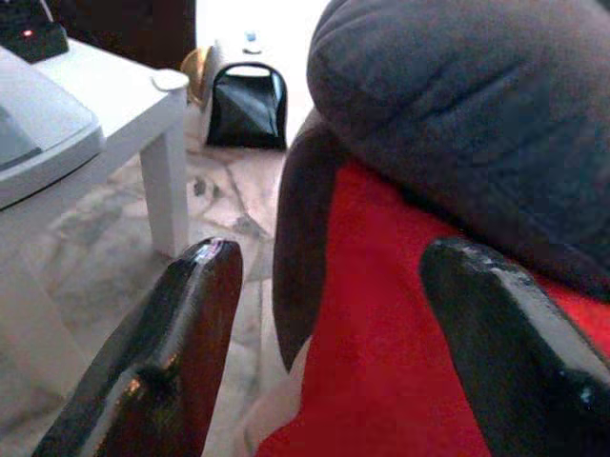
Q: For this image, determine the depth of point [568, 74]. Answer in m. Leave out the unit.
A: 0.182
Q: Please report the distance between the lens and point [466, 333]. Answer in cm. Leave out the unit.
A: 8.1
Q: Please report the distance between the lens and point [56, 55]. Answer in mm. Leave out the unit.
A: 490
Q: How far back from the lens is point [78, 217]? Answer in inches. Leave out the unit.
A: 30.8
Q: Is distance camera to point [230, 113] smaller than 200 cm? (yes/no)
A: Yes
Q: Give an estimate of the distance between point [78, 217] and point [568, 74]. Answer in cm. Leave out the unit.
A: 84.5
